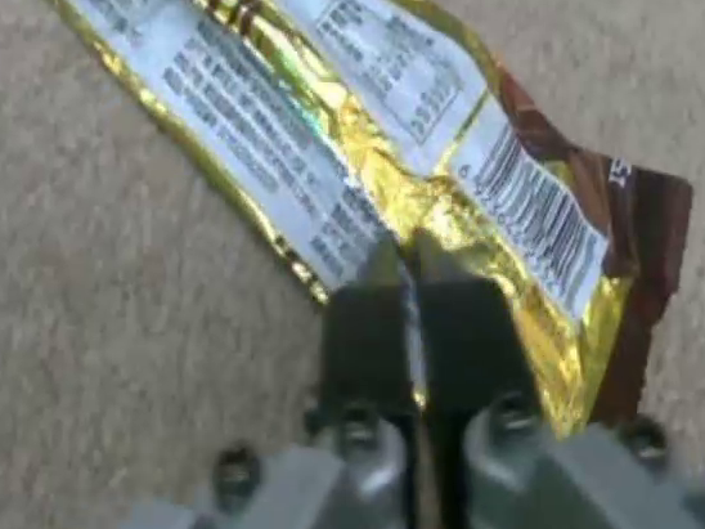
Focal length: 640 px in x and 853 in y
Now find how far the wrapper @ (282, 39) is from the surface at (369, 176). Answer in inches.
About 1.3 in.

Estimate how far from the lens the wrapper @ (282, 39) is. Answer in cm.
About 15.0 cm.

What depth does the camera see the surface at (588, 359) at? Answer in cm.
About 14.0 cm.

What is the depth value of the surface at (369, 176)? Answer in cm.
About 14.6 cm.

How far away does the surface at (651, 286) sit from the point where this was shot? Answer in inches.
About 5.8 in.

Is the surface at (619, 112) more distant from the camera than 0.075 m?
Yes.

